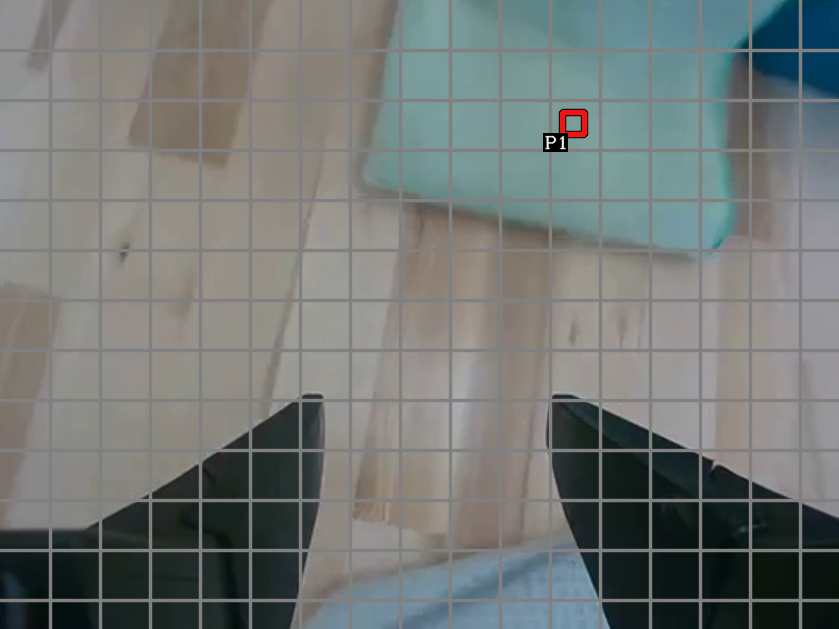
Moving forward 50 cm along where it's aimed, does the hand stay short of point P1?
nope
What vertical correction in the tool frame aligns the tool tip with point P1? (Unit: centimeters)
Looks like 4.7 cm up.
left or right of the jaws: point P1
Looks like right.
